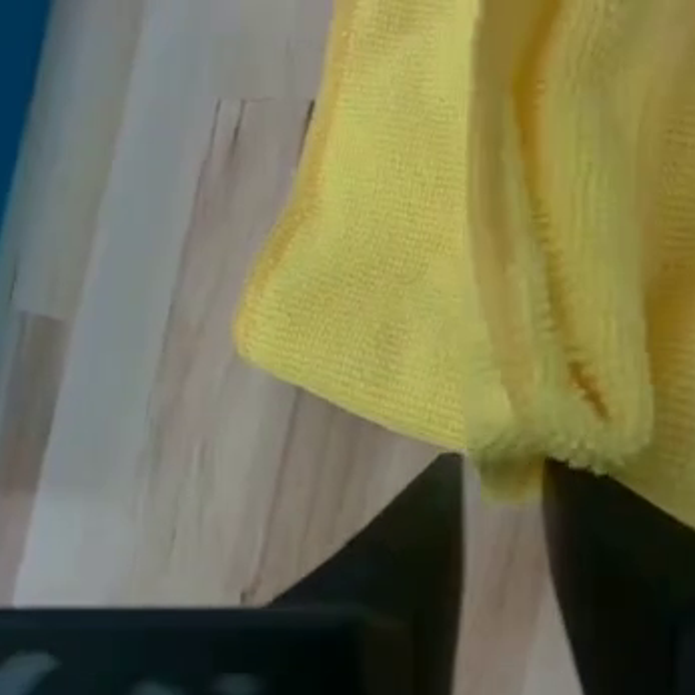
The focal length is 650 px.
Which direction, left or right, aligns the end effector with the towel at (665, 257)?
That's right.
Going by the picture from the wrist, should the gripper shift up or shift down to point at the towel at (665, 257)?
The gripper should go up.
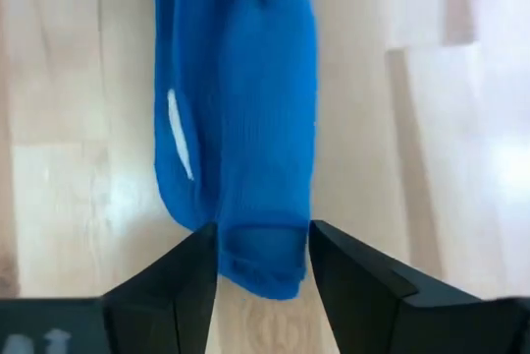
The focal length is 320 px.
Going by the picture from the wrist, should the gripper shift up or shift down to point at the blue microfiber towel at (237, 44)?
The gripper should go up.
